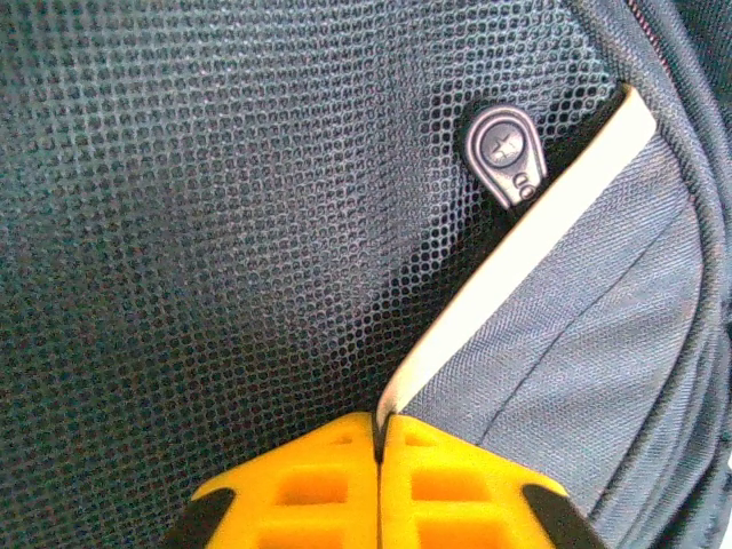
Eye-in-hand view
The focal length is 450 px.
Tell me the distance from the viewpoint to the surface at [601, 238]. Its depth is about 4.2 in.
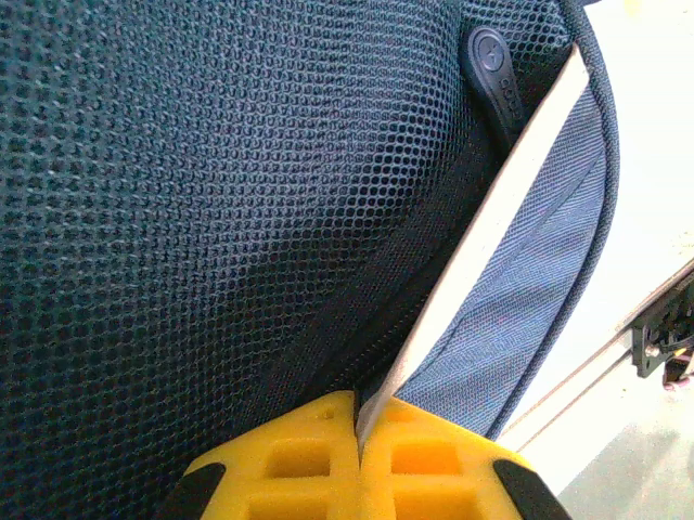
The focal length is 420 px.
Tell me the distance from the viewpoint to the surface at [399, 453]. Its depth is about 2.9 in.
